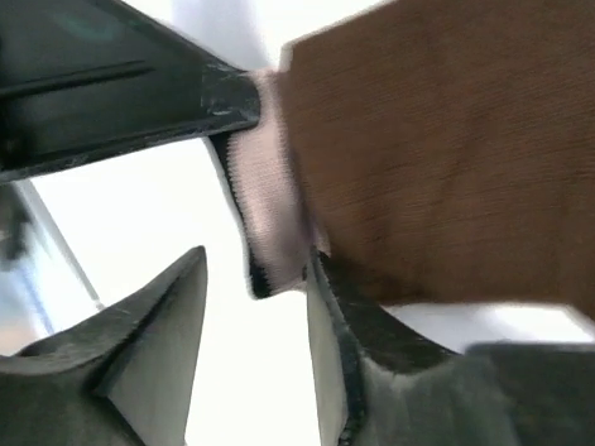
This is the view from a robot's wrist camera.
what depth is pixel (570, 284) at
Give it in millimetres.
112 millimetres
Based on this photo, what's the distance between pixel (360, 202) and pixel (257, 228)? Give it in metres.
0.034 metres
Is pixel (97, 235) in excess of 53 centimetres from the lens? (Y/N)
N
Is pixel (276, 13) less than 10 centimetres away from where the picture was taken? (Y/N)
N
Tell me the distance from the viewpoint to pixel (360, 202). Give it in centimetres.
14.3 centimetres
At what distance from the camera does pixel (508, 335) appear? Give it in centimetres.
13.3 centimetres
